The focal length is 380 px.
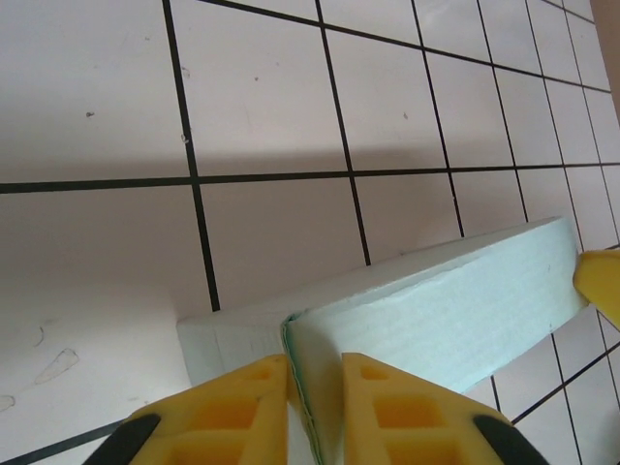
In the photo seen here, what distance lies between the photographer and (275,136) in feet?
0.71

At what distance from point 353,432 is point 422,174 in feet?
0.80

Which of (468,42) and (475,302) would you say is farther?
(468,42)

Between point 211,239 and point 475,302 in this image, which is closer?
point 475,302

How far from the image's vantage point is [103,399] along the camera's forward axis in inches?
5.99

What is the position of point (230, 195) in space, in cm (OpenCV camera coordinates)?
(-4.0, -2.0, 19.5)

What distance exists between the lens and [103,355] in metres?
0.15

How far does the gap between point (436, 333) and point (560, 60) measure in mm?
482

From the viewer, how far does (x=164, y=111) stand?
7.22 inches

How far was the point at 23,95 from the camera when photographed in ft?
0.50

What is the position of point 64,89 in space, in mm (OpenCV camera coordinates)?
(-104, -62, 162)

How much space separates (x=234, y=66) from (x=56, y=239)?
125 millimetres

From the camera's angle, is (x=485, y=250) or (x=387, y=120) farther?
(x=387, y=120)

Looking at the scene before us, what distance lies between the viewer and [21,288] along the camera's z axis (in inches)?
5.66

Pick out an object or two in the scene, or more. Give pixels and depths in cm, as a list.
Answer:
- paper box [446, 321]: 11.5 cm

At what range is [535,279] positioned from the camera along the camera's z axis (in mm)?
146

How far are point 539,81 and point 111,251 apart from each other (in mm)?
445

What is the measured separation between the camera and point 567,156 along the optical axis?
0.41m
